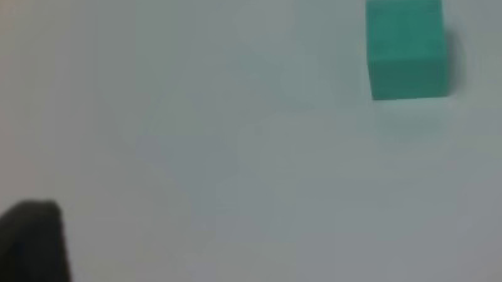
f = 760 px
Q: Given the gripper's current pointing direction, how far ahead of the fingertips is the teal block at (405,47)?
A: 0.258 m
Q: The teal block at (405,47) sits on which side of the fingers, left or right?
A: right
